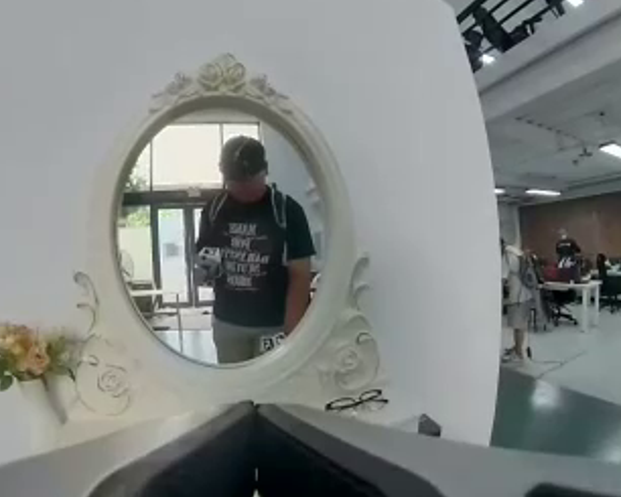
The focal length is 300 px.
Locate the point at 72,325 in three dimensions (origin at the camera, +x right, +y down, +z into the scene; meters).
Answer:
(-0.450, 0.149, 0.463)

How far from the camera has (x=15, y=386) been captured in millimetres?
389

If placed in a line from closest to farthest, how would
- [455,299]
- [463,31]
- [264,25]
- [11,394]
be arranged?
[11,394] → [264,25] → [455,299] → [463,31]

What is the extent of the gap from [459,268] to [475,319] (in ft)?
0.53

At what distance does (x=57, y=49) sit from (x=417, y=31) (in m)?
0.97

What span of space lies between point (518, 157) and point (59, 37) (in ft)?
17.61

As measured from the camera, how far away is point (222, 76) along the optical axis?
22.43 inches

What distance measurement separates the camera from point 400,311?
73.7 cm

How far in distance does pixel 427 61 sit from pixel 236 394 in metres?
1.02

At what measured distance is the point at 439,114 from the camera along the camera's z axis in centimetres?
82.8

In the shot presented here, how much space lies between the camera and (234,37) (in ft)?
1.99

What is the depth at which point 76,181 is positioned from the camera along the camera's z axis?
474 mm

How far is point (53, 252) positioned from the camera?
45.2 cm

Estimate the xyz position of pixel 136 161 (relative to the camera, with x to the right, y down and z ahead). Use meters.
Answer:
(-0.340, -0.180, 0.535)

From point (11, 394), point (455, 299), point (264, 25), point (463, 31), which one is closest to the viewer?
point (11, 394)

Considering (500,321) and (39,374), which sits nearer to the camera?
(39,374)

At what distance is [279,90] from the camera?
2.093 feet

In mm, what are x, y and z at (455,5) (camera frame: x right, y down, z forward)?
(2681, -4169, 4443)

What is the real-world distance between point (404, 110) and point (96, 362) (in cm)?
93.5

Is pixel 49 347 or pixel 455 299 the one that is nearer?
pixel 49 347

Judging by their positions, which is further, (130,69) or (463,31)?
(463,31)

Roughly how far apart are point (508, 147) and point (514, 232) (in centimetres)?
262.0

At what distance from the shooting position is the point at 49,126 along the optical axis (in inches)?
17.73
